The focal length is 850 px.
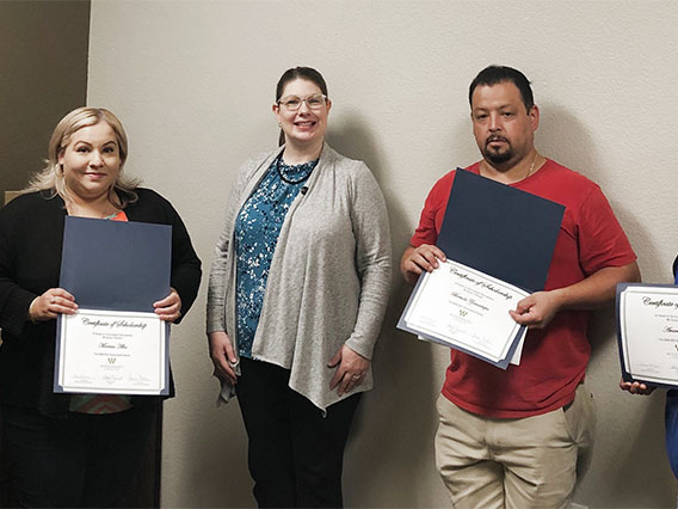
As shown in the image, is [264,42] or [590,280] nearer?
[590,280]

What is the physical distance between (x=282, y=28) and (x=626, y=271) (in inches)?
56.2

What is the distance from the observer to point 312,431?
239cm

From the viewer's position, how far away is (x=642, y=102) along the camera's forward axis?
222 centimetres

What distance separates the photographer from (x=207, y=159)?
3.07 m

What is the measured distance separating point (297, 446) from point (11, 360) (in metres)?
0.83

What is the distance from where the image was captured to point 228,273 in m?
2.45

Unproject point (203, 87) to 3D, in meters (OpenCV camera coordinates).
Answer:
(-0.49, -0.60, 3.05)

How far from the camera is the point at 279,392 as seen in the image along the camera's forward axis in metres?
2.41

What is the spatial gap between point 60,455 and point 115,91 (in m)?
1.67

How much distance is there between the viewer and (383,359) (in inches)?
105

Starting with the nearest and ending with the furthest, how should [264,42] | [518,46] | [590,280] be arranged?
1. [590,280]
2. [518,46]
3. [264,42]

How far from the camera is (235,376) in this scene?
7.97ft

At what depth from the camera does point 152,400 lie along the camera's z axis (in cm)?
223

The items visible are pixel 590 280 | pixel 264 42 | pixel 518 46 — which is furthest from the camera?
pixel 264 42

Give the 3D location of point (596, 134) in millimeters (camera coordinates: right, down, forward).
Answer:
(685, -320, 2287)

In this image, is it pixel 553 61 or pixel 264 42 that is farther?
pixel 264 42

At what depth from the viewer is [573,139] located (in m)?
2.32

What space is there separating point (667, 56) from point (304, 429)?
138 centimetres

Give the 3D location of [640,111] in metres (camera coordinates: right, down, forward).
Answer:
(0.78, -0.37, 2.22)

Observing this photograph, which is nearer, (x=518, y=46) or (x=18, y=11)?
(x=518, y=46)

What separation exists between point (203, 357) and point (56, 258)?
3.70ft

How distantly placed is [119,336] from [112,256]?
0.20 meters
